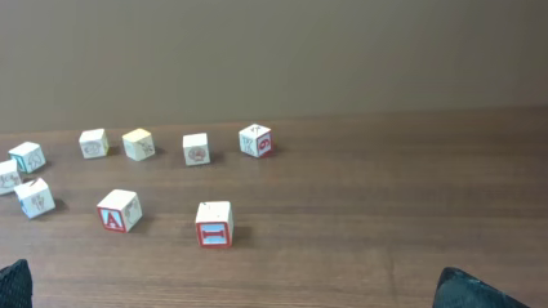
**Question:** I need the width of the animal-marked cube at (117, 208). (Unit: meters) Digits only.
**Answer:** 0.046

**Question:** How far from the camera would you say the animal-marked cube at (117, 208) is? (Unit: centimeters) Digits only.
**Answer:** 40.7

